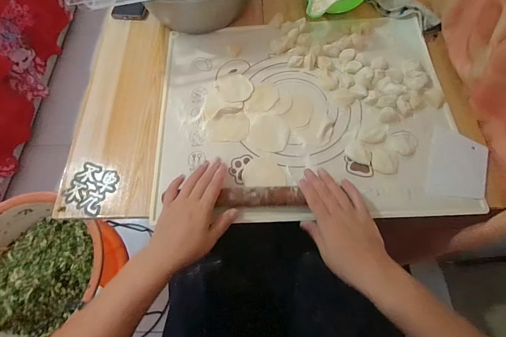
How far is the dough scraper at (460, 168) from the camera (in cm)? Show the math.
Edges: (454, 129), (454, 197)
Real size: about 10.7 cm
Size in pixels = 197 - 129 = 68 px
Focal length: about 290 px
Depth = focal length * real size / size in pixels = 290 * 10.7 / 68 = 45.6 cm
